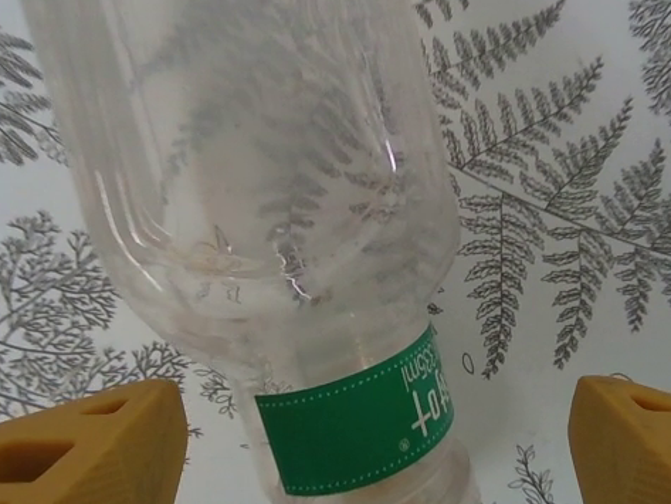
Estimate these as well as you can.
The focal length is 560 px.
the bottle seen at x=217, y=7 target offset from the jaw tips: 39 mm left, 54 mm up and 73 mm forward
